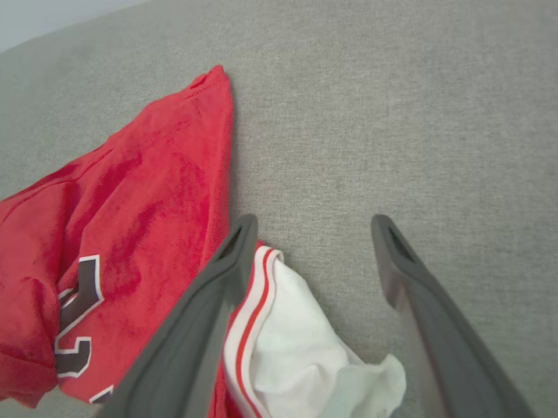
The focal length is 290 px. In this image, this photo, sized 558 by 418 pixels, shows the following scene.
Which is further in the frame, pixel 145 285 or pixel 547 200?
pixel 145 285

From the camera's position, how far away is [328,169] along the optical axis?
0.183 m

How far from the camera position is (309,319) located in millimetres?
149

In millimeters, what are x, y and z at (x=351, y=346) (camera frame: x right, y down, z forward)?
(39, 75, 151)

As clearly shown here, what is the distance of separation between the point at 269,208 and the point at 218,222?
33mm

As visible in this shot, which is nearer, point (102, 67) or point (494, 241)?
point (494, 241)

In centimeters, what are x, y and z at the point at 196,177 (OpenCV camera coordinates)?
(-5.7, -2.2, 20.5)

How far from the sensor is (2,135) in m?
0.352

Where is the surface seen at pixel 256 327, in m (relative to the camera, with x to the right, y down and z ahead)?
(-0.012, 0.064, 0.155)

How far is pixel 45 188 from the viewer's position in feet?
0.770

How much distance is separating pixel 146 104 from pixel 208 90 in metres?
0.076

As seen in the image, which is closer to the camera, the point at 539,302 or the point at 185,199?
the point at 539,302

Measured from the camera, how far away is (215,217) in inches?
7.17

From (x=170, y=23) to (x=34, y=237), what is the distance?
0.877 ft

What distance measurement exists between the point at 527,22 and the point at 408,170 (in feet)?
0.491

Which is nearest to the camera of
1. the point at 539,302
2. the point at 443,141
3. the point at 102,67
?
the point at 539,302

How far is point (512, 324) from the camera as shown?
127mm

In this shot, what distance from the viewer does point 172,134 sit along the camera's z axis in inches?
8.94

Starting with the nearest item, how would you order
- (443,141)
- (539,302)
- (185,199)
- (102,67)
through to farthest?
(539,302) < (443,141) < (185,199) < (102,67)

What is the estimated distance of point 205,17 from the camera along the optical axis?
0.311m

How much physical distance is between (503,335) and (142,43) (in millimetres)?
415

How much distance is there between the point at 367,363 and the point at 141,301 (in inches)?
5.38

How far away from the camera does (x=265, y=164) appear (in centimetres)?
20.1
